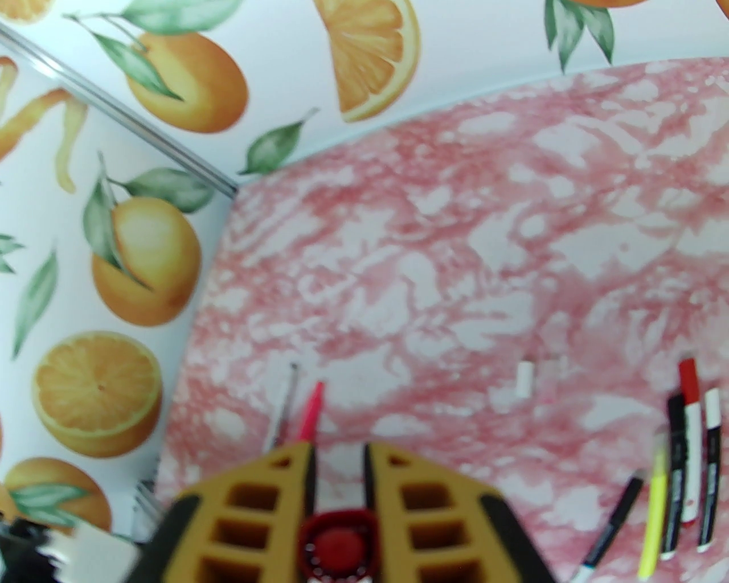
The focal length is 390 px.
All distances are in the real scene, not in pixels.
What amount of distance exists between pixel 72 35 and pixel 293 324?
70.2 centimetres

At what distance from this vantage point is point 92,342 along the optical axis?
0.618 meters

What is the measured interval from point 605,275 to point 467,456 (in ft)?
0.676

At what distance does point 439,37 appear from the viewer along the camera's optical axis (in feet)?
1.393

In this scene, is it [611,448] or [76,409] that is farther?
[76,409]

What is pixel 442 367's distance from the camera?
0.356 metres

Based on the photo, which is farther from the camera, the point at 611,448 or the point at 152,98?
the point at 152,98

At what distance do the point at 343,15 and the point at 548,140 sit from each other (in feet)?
1.026

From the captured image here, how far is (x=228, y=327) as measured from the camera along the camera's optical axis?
624mm

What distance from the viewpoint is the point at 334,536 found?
0.060 meters

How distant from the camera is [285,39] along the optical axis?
18.92 inches

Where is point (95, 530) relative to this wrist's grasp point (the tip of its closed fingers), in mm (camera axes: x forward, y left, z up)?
(20, 115, -69)

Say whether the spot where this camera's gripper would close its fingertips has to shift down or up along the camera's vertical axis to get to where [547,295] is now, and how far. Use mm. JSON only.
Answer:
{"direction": "up", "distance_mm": 29}

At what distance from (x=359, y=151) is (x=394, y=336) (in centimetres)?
32.7

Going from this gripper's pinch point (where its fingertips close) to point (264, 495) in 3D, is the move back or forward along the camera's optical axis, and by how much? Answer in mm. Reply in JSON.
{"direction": "back", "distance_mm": 20}

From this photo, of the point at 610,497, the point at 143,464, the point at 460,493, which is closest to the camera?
the point at 460,493

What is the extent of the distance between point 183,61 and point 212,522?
2.260 ft

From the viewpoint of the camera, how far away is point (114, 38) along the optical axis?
0.482 m

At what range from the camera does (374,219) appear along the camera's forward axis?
1.664 feet

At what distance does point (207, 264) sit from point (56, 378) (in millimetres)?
442

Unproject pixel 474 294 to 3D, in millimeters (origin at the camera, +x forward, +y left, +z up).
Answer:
(366, -133, -19)

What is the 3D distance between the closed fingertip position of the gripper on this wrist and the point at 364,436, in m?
0.311

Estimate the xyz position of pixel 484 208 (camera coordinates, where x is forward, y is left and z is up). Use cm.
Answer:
(39.9, -15.9, 7.4)

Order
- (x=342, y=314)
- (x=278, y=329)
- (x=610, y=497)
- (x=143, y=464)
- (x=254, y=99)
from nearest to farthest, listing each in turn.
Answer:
(x=610, y=497)
(x=342, y=314)
(x=278, y=329)
(x=254, y=99)
(x=143, y=464)

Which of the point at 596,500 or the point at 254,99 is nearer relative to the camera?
the point at 596,500

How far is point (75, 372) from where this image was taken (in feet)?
1.900

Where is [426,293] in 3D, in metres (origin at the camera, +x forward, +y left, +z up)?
(0.405, -0.091, -0.020)
